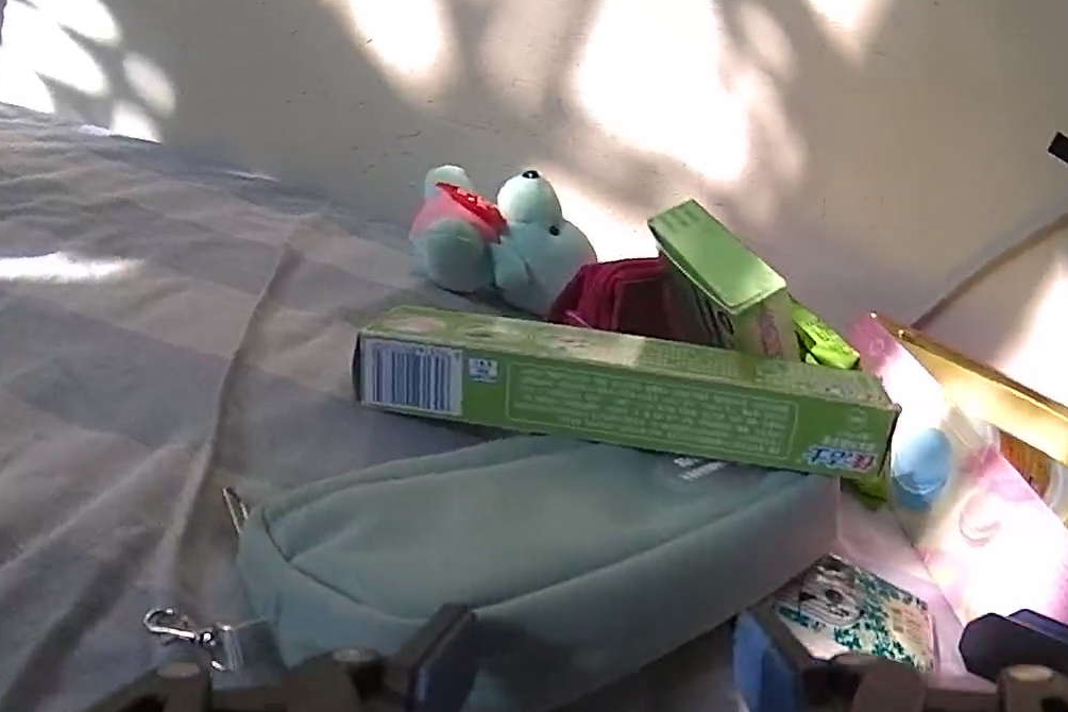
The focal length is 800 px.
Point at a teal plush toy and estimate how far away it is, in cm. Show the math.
Pixel: (518, 251)
Opposite edges: (490, 290), (524, 171)
Size in pixels = √((524 − 490)² + (290 − 171)²) = 124 px
True size ≈ 6.7 cm
Distance from the camera = focal length × true size / size in pixels = 800 × 6.7 / 124 = 43.2 cm
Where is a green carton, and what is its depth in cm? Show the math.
Pixel: (489, 371)
Opposite edges: (356, 351), (891, 429)
Size in pixels = √((891 − 356)² + (429 − 351)²) = 541 px
True size ≈ 20.1 cm
Distance from the camera = focal length × true size / size in pixels = 800 × 20.1 / 541 = 29.7 cm
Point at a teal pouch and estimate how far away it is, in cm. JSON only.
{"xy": [589, 558], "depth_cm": 20.8}
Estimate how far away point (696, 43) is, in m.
0.458
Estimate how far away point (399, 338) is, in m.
0.288
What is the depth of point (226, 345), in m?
0.289
